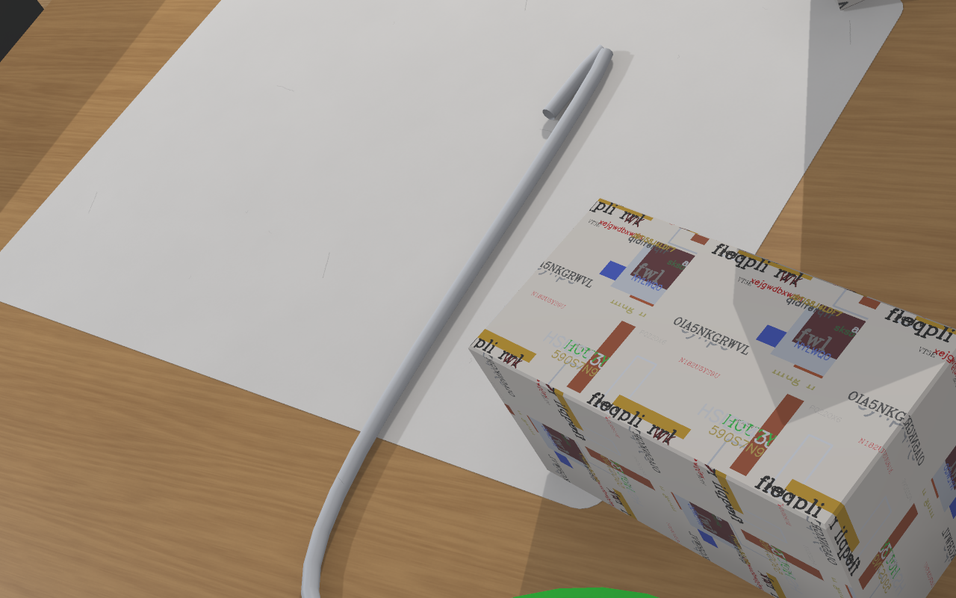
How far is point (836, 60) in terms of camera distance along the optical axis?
0.569 meters

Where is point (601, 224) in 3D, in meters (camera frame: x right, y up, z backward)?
(0.038, 0.023, -0.461)

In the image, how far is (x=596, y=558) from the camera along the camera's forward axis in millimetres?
467

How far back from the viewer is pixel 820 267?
506 millimetres

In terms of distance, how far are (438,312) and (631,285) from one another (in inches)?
5.25

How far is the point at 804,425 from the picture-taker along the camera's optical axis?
38.3 centimetres

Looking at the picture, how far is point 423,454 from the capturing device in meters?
0.524

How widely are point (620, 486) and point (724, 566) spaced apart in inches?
1.53

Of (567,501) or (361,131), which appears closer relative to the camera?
(567,501)

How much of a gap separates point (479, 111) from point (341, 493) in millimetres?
194

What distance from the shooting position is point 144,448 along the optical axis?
585 mm

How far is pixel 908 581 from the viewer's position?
15.87 inches

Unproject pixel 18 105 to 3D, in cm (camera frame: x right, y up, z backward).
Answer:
(-24.7, 10.4, -80.3)

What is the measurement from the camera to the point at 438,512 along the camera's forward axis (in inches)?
19.86

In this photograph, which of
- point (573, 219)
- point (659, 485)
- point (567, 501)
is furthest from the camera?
point (573, 219)

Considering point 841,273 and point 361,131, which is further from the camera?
point 361,131

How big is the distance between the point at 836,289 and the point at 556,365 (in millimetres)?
82

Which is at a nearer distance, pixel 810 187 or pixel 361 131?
pixel 810 187

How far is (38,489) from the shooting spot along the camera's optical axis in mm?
594

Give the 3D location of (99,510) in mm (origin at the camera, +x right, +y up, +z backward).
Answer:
(-145, -81, -572)

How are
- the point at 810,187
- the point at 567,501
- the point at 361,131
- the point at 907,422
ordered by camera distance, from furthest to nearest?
the point at 361,131
the point at 810,187
the point at 567,501
the point at 907,422

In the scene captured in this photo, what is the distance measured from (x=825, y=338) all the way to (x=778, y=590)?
78 mm

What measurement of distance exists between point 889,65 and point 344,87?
0.831 ft
